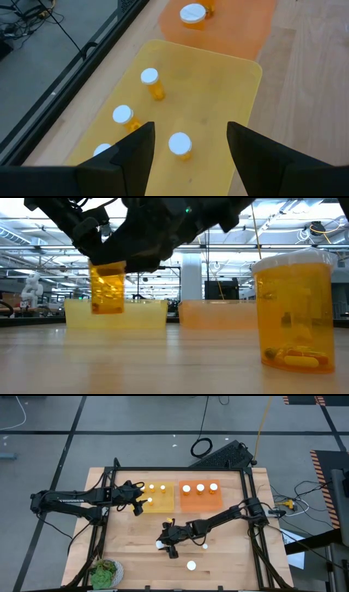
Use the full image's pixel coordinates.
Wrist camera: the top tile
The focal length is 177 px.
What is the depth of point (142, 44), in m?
0.381
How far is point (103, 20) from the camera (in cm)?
182.5
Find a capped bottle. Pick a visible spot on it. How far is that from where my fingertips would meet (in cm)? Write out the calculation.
Where the fingertips would meet: at (192, 130), depth: about 11.0 cm
Capped bottle: at (180, 146), depth: about 20.4 cm
Ahead = object depth - fingertip depth = 20.4 - 11.0 = 9.4 cm
Right of the fingertips: about -0.5 cm
Down from the fingertips: about 3.5 cm
Total distance = sqrt(ahead^2 + right^2 + down^2) = sqrt(9.4^2 + (-0.5)^2 + 3.5^2) = 10.0 cm
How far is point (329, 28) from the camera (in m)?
0.332
